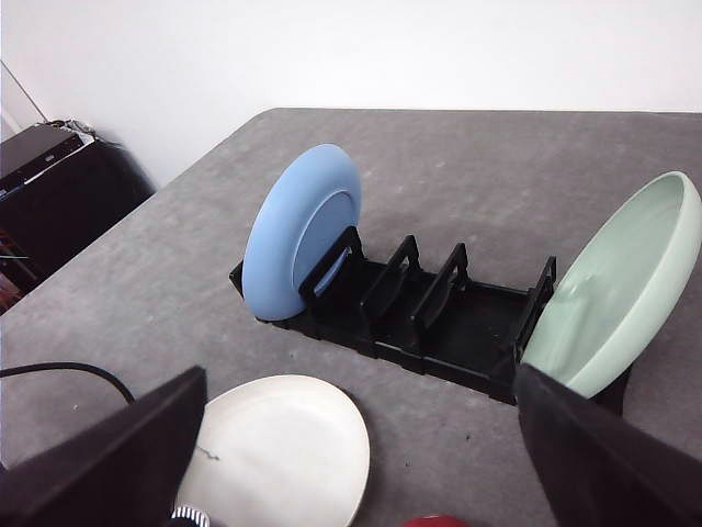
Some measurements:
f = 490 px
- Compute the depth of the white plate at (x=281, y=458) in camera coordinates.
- 45.4 centimeters
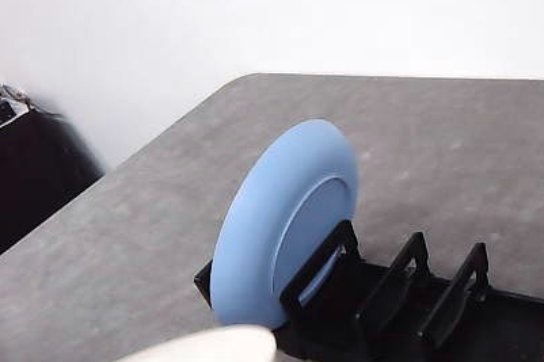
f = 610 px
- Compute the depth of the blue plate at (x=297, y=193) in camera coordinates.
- 46.6 centimeters
